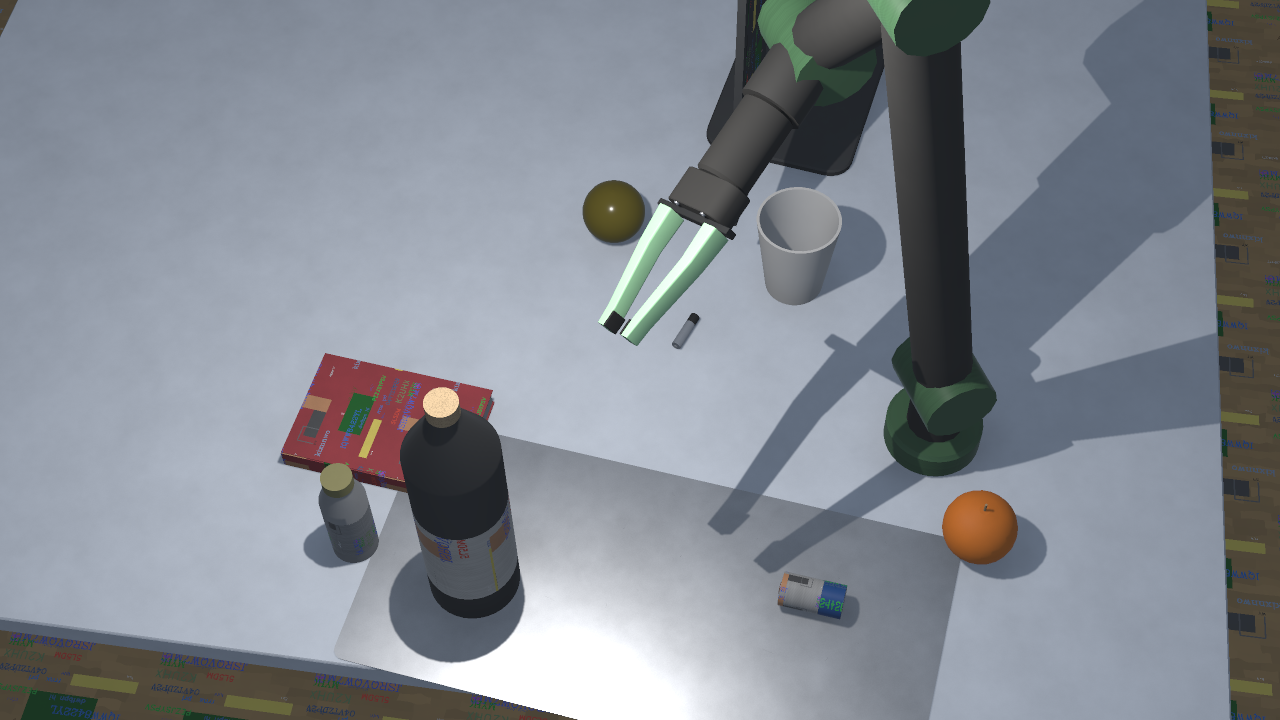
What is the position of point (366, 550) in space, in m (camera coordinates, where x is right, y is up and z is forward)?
(-0.265, -0.185, 1.760)

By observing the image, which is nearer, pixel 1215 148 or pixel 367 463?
pixel 367 463

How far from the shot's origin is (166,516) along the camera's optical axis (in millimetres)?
1804

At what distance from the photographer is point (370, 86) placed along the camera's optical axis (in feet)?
6.984

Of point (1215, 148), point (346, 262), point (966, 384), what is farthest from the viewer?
point (1215, 148)

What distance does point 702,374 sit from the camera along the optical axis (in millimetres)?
1891

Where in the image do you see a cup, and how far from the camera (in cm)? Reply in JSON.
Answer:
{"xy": [797, 231], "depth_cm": 193.7}

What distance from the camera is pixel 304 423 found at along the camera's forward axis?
1.836 meters

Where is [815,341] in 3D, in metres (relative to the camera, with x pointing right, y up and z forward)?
(0.185, 0.020, 1.912)

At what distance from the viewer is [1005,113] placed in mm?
2089

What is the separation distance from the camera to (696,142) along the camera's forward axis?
2.072 metres

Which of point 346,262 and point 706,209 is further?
point 346,262

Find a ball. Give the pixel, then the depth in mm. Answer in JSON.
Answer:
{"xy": [613, 211], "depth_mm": 1938}

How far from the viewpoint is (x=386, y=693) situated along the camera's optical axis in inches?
93.79

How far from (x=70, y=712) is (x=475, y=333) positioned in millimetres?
876

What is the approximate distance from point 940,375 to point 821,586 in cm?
22.8

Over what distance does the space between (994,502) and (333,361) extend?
0.686 m

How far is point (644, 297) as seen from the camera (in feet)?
6.392

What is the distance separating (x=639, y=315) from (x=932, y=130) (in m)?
0.279
